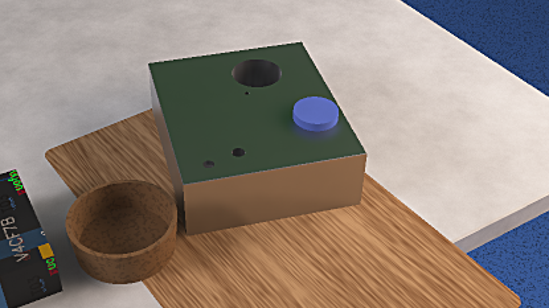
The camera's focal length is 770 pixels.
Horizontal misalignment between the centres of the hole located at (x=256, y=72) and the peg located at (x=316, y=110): 90 millimetres
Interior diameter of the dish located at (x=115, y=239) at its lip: 85 millimetres
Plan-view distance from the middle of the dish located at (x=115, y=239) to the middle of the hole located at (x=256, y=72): 211 millimetres
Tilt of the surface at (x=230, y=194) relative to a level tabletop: 90 deg
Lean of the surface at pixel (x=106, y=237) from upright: 90 deg
